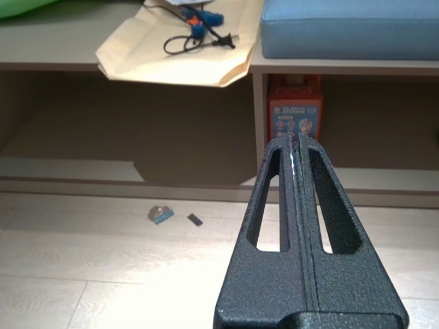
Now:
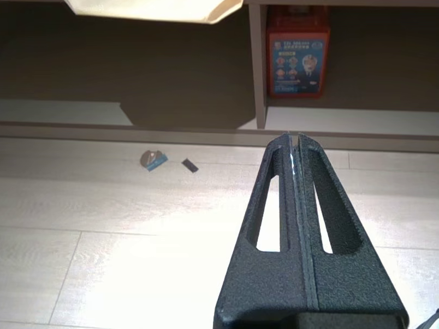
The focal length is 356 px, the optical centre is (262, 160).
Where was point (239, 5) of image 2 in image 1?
[245, 73]
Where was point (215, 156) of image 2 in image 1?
[219, 211]
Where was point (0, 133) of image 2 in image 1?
[20, 189]
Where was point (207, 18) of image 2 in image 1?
[218, 83]
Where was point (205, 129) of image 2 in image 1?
[210, 185]
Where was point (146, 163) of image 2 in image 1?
[154, 217]
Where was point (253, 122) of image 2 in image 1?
[255, 179]
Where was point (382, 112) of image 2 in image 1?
[373, 170]
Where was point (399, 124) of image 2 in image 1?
[389, 181]
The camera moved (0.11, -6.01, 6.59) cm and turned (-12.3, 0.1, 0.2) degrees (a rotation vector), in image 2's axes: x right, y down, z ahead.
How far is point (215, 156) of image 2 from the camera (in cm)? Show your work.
Same point in image 1: (219, 211)
Lens distortion: small
Without the rotation = (219, 211) rotated by (12.3, -0.1, -0.2) degrees = (219, 134)
Parallax in y = 134 − 156 = -22 px
Pixels from centre = 134 − 160 = -26 px
Depth = (focal length × move down − pixels from centre × move ahead) / parallax = (356 × (-6.01) − (-26) × 6.59) / (-22) = (-2139.56 − (-171.34)) / (-22) = -1968.22 / (-22) = 89.5 cm
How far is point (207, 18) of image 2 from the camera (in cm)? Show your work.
Same point in image 1: (218, 83)
Lens distortion: small
Without the rotation = (218, 83) rotated by (12.3, -0.1, -0.2) degrees = (214, -2)
Parallax in y = -2 − 18 = -20 px
Pixels from centre = -2 − 160 = -162 px
Depth = (focal length × move down − pixels from centre × move ahead) / parallax = (356 × (-6.01) − (-162) × 6.59) / (-20) = (-2139.56 − (-1067.58)) / (-20) = -1071.98 / (-20) = 53.6 cm
